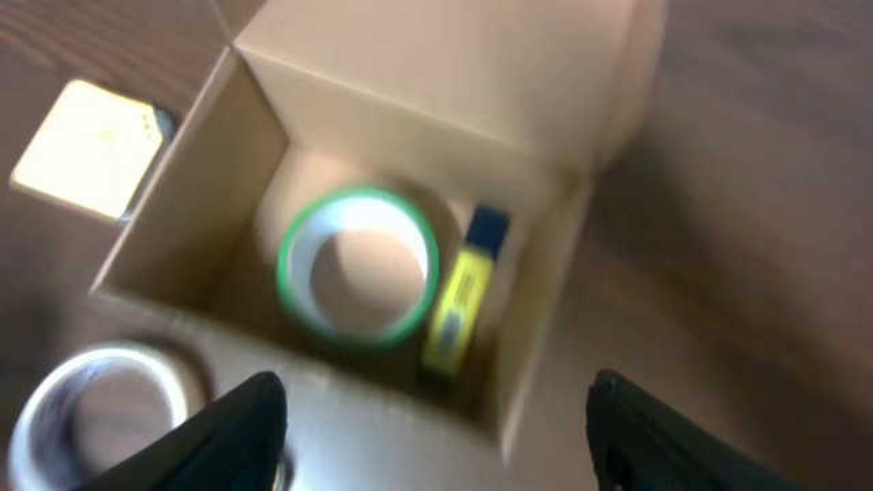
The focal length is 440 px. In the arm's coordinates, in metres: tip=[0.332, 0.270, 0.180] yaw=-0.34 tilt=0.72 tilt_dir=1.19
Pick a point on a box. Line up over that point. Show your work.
Box: pixel (461, 102)
Going straight down, the gripper lands at: (422, 385)
Offset right in the picture ≈ 0.016 m
Offset up in the picture ≈ 0.134 m
Picture right, in the arm's axes = (cos(yaw), sin(yaw)) = (cos(-0.34), sin(-0.34)) = (0.943, -0.333)
Picture up, in the arm's axes = (-sin(yaw), cos(yaw)) = (0.333, 0.943)
Move = offset right · picture right + offset up · picture up = 0.016 · (0.943, -0.333) + 0.134 · (0.333, 0.943) = (0.060, 0.121) m
New position = tip + move = (0.332, 0.270) + (0.060, 0.121) = (0.392, 0.391) m
Length of the move = √(0.060² + 0.121²) = 0.135 m
Lined up before moving (within 0.02 m)? 0.135 ≥ 0.02, so no
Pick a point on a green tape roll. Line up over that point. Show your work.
Green tape roll: pixel (362, 209)
Going straight down, the gripper lands at: (422, 385)
Offset right in the picture ≈ -0.039 m
Offset up in the picture ≈ 0.104 m
Picture right, in the arm's axes = (cos(yaw), sin(yaw)) = (cos(-0.34), sin(-0.34)) = (0.943, -0.333)
Picture up, in the arm's axes = (-sin(yaw), cos(yaw)) = (0.333, 0.943)
Move = offset right · picture right + offset up · picture up = -0.039 · (0.943, -0.333) + 0.104 · (0.333, 0.943) = (-0.002, 0.111) m
New position = tip + move = (0.332, 0.270) + (-0.002, 0.111) = (0.330, 0.381) m
Length of the move = √((-0.002)² + 0.111²) = 0.111 m
Lined up before moving (within 0.02 m)? 0.111 ≥ 0.02, so no
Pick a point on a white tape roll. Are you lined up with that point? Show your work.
White tape roll: pixel (41, 463)
Going straight down, the gripper lands at: (422, 385)
Offset right in the picture ≈ -0.212 m
Offset up in the picture ≈ -0.042 m
Picture right, in the arm's axes = (cos(yaw), sin(yaw)) = (cos(-0.34), sin(-0.34)) = (0.943, -0.333)
Picture up, in the arm's axes = (-sin(yaw), cos(yaw)) = (0.333, 0.943)
Move = offset right · picture right + offset up · picture up = -0.212 · (0.943, -0.333) + (-0.042) · (0.333, 0.943) = (-0.214, 0.031) m
New position = tip + move = (0.332, 0.270) + (-0.214, 0.031) = (0.118, 0.301) m
Length of the move = √((-0.214)² + 0.031²) = 0.216 m
Lined up (within 0.02 m)? 0.216 ≥ 0.02, so no
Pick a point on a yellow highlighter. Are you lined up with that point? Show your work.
Yellow highlighter: pixel (453, 321)
Going straight down, the gripper lands at: (422, 385)
Offset right in the picture ≈ 0.018 m
Offset up in the picture ≈ 0.038 m
Picture right, in the arm's axes = (cos(yaw), sin(yaw)) = (cos(-0.34), sin(-0.34)) = (0.943, -0.333)
Picture up, in the arm's axes = (-sin(yaw), cos(yaw)) = (0.333, 0.943)
Move = offset right · picture right + offset up · picture up = 0.018 · (0.943, -0.333) + 0.038 · (0.333, 0.943) = (0.030, 0.030) m
New position = tip + move = (0.332, 0.270) + (0.030, 0.030) = (0.362, 0.300) m
Length of the move = √(0.030² + 0.030²) = 0.042 m
Lined up (within 0.02 m)? 0.042 ≥ 0.02, so no
